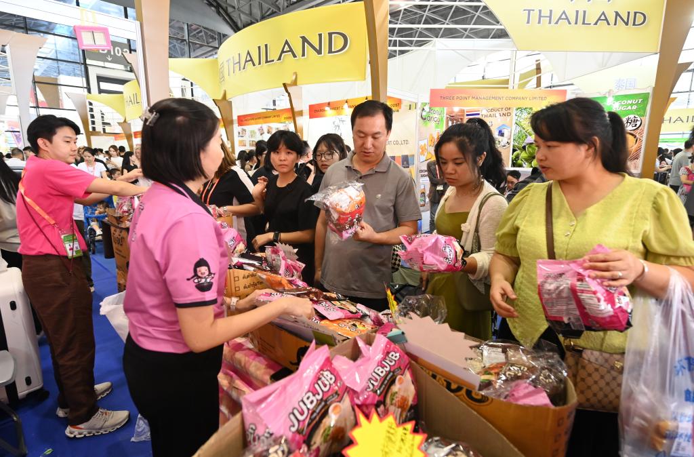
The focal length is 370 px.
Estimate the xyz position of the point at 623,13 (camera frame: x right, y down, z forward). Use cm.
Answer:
(246, -191, 330)

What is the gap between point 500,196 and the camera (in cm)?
169

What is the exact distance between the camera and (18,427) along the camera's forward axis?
2.12 meters

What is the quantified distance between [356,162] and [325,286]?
0.73 metres

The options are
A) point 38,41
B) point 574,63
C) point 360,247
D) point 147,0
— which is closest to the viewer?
point 360,247

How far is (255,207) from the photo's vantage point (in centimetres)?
272

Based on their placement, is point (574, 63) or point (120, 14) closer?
point (574, 63)

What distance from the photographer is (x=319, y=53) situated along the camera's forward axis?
388cm

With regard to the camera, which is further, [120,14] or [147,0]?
[120,14]

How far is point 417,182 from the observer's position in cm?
623

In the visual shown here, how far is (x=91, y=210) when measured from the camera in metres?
6.91

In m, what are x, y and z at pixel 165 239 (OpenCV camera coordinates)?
(-0.45, 0.03, 0.91)

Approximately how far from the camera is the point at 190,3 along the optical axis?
40.1ft

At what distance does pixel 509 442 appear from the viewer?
29.5 inches

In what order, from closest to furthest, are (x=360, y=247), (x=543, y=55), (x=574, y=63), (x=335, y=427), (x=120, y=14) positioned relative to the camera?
(x=335, y=427) < (x=360, y=247) < (x=574, y=63) < (x=543, y=55) < (x=120, y=14)

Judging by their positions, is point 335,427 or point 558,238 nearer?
point 335,427

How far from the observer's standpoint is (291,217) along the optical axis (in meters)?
2.44

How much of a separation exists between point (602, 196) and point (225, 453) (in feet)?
4.00

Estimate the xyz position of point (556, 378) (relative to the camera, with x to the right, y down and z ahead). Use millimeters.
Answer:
(517, 370, 917)

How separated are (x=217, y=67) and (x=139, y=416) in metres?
6.34

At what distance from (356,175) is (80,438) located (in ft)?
7.47

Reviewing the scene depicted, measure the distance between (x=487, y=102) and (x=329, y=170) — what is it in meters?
4.44

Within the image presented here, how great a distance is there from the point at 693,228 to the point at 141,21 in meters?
7.05
